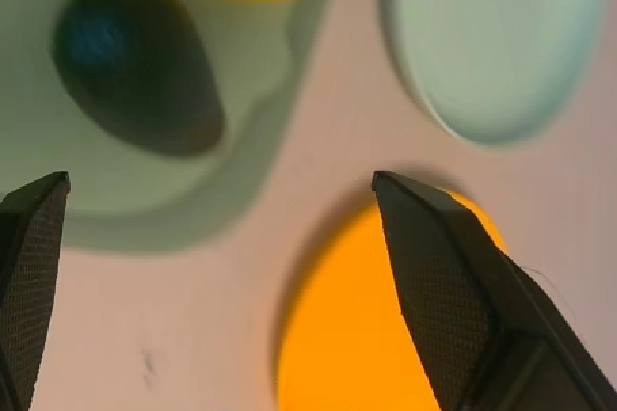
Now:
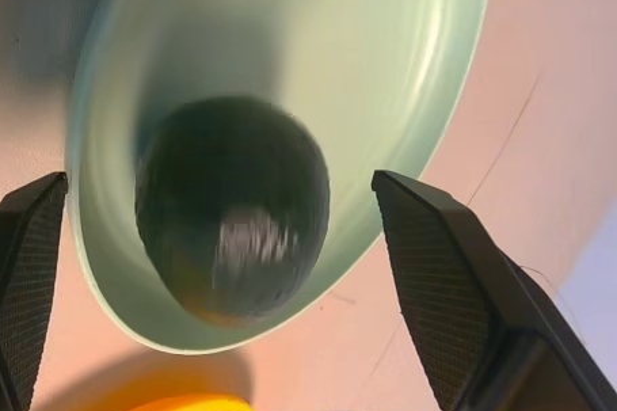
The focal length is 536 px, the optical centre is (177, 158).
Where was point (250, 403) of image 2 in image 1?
hidden
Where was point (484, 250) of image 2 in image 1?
on the gripper
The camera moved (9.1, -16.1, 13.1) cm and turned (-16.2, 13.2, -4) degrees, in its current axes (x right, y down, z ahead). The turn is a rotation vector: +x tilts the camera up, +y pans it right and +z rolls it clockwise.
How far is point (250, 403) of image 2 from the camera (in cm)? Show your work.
In image 1: hidden, so can't triangulate
Depth ~ 29.7 cm
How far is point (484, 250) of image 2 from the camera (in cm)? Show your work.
In image 1: it moves with the camera, so can't triangulate
Depth ~ 9.0 cm
